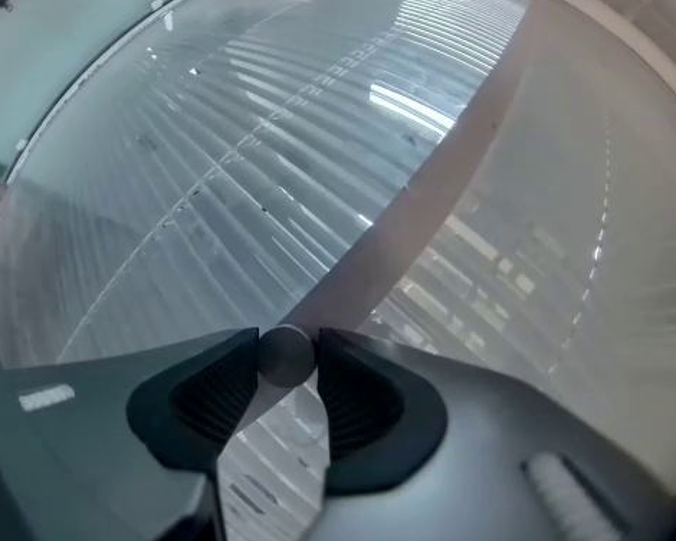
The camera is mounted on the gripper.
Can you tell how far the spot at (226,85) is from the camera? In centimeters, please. 19.3 cm, roughly.
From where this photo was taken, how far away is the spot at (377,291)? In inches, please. Roughly 5.0 in.
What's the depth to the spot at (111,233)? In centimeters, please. The camera is 16.8 cm from the spot at (111,233).
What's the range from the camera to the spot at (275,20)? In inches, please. About 8.5 in.
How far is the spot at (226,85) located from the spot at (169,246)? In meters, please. It comes to 0.224 m.
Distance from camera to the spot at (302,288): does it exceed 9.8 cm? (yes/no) yes
